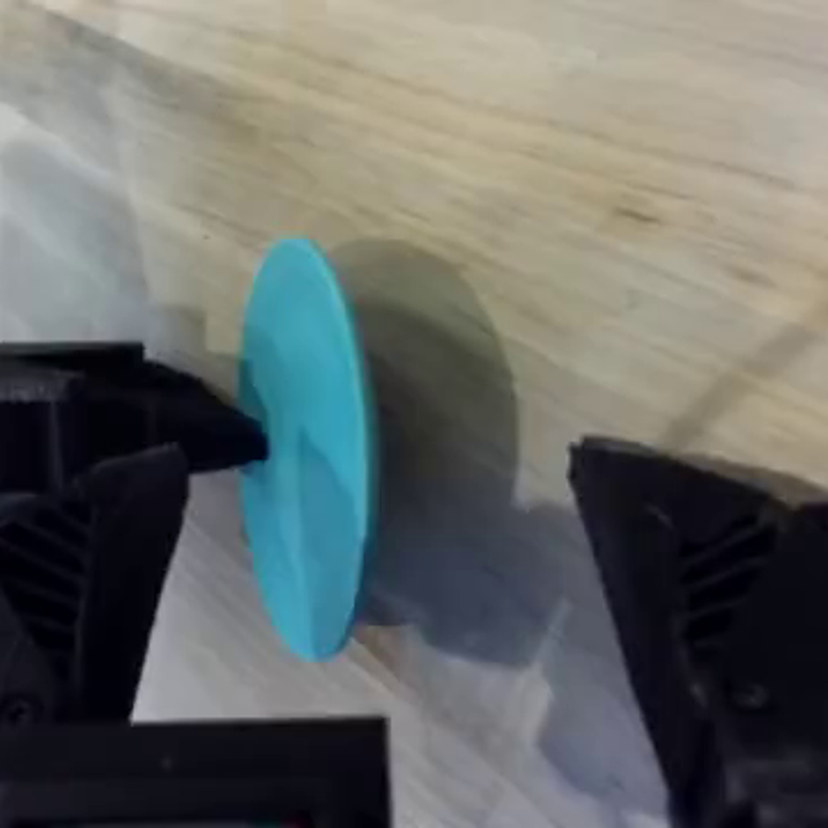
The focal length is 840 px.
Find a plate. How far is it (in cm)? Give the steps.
Pixel: (313, 449)
Edges: (303, 239), (312, 660)
Size in pixels = √((312 - 303)² + (660 - 239)²) = 421 px
True size ≈ 11.0 cm
Depth = focal length × true size / size in pixels = 840 × 11.0 / 421 = 21.9 cm
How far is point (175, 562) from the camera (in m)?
0.31
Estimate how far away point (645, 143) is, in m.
0.20
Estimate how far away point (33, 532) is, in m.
0.15
